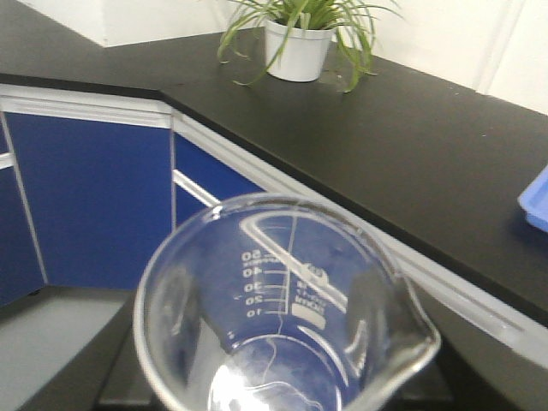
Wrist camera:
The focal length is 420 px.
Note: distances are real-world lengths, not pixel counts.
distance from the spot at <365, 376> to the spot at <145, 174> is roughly 0.994 m
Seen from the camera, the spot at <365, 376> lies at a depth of 0.102 m.
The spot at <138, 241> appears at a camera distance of 1.159 m.
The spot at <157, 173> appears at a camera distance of 1.039 m.
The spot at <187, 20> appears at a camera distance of 1.253 m.
